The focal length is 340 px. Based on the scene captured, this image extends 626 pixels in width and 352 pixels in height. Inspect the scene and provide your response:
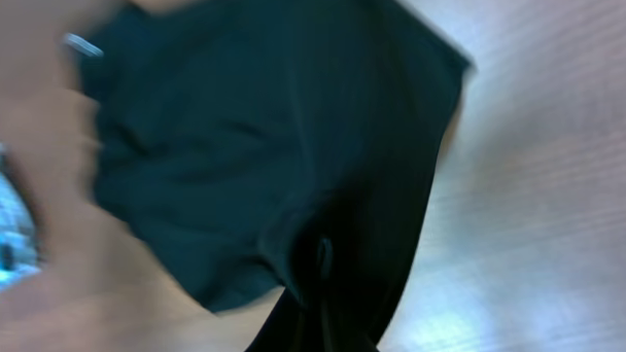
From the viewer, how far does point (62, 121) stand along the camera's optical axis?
52.4cm

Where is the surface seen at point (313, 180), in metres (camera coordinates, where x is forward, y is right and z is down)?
(0.357, 0.001, 0.005)

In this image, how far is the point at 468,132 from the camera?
30.2 centimetres

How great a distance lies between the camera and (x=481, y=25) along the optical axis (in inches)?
11.10

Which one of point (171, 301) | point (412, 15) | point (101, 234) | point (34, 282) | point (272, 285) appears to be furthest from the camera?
point (34, 282)

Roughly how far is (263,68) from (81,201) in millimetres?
401

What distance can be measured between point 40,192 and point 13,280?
9.54 inches

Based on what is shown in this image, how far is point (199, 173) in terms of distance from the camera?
16.80 inches

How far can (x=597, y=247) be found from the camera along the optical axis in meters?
0.28

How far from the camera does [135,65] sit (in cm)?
43.7

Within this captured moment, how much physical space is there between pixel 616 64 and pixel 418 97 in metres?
0.15

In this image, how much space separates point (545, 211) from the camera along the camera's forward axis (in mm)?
290

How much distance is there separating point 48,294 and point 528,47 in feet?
2.77

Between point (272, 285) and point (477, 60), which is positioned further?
point (272, 285)

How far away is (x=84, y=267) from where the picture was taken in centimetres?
57.2

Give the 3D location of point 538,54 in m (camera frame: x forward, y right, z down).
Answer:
(0.270, 0.185, -0.100)

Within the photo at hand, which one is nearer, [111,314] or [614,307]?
[614,307]

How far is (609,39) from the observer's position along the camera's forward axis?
252 millimetres

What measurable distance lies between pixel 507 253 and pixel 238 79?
33.1 cm

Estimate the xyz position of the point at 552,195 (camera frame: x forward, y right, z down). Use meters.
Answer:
(0.286, 0.206, 0.016)

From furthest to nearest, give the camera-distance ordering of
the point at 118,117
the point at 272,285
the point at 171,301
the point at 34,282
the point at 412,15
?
the point at 34,282 → the point at 171,301 → the point at 118,117 → the point at 272,285 → the point at 412,15

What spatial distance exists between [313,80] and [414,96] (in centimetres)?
10.1

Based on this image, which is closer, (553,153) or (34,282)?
(553,153)
